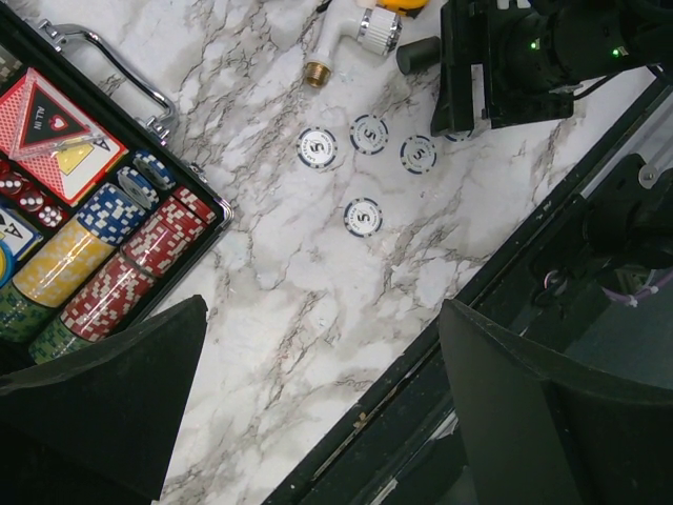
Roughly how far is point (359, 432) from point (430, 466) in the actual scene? 9.3 cm
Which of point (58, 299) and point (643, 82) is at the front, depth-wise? point (58, 299)
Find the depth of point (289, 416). 41.6 cm
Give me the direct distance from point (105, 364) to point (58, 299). 29.7 cm
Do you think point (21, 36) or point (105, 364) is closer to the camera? point (105, 364)
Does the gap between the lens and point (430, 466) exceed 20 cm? yep
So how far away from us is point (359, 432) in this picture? 43.9 cm
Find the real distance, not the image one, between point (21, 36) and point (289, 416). 39.5 cm
